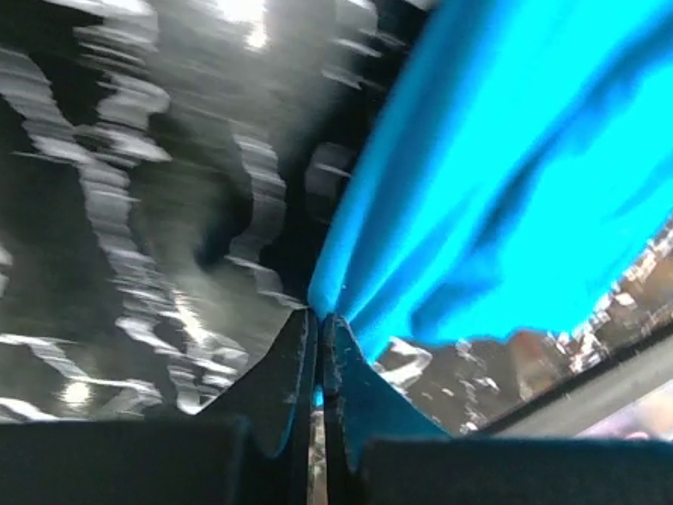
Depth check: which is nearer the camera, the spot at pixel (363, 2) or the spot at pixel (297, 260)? the spot at pixel (363, 2)
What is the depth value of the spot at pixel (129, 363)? 166 mm
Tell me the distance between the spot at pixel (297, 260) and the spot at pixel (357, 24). 69 mm
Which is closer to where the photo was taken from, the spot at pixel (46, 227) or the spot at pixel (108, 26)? the spot at pixel (108, 26)
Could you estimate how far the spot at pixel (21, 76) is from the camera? 97 mm
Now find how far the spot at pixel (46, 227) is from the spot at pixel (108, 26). 45 mm
